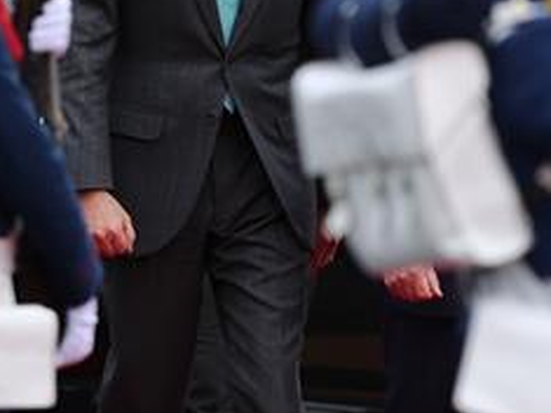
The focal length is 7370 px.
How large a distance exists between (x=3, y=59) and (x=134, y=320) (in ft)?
13.9

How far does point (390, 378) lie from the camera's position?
16822 mm

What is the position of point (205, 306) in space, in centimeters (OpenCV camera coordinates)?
(-16, 23, 1710)

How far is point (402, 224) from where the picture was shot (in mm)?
11582

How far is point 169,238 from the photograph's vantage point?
16.8 meters

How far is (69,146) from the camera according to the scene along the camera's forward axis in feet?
54.9

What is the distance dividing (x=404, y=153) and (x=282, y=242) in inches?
215

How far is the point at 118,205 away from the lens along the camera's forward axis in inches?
660

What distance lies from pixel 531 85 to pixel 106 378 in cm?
571

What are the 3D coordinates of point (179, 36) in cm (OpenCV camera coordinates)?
(-22, -39, 1687)

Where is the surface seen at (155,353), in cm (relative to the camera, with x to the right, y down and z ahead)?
(-27, 34, 1691)

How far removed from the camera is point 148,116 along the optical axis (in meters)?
16.9

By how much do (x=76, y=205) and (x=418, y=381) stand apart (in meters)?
3.74

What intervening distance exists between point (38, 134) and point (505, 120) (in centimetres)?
142

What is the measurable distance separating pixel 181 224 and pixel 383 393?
1.85 m

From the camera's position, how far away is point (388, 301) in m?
16.7

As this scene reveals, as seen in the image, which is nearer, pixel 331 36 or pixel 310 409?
pixel 331 36

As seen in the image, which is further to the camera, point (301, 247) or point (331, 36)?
point (301, 247)

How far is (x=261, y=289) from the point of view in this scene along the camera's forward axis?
55.2 feet

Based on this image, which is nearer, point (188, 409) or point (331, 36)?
point (331, 36)

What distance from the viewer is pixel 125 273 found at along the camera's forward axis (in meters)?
16.9
